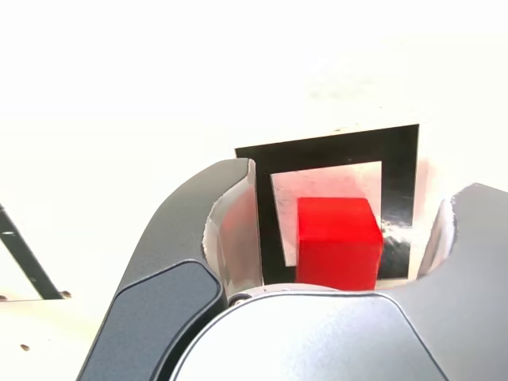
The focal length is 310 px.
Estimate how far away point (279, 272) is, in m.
0.214
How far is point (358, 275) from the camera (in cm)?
15.7
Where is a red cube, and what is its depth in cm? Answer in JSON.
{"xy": [339, 241], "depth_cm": 14.9}
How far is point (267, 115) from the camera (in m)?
0.164
